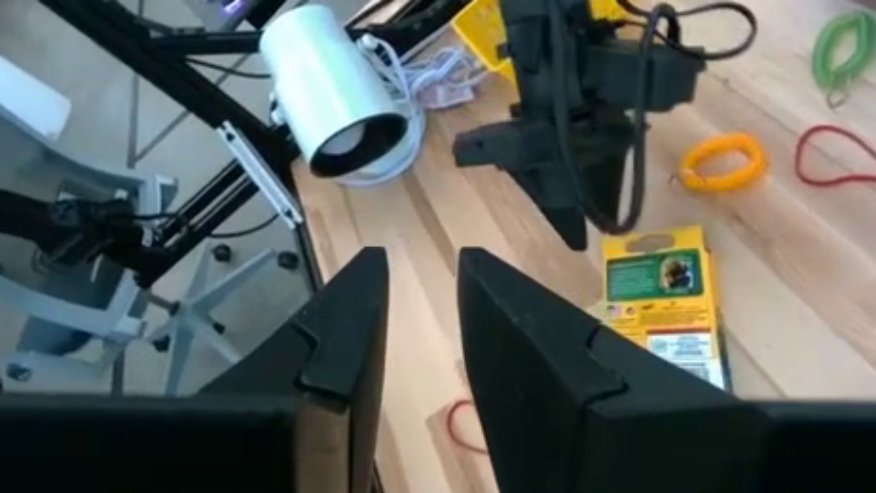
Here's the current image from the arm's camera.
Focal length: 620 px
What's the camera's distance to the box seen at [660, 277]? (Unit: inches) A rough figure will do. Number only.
16
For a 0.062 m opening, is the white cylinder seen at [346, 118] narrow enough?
Nope
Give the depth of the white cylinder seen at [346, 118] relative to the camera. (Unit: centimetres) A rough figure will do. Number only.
57
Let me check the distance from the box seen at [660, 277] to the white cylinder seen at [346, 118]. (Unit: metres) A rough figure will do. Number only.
0.29
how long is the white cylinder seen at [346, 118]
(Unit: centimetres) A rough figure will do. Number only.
17
